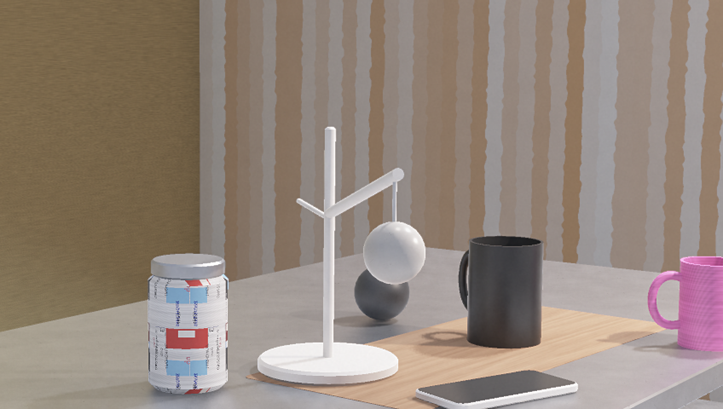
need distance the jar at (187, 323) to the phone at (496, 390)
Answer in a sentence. It's about 0.30 m.
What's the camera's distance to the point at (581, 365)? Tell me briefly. Roughly 1.59 m.
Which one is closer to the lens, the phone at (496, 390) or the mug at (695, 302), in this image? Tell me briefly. Looks like the phone.
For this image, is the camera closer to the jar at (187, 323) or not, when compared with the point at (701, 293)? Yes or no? Yes.
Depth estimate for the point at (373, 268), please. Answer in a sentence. The depth is 1.36 m.
